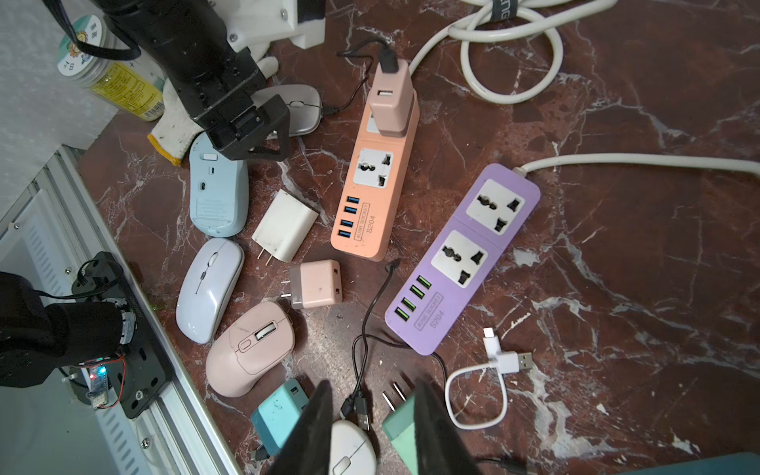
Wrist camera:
The approach depth from the fingertips to the purple power strip is about 13.2 cm.
The lateral offset of the purple power strip from the gripper fingertips is 7.7 cm to the right.
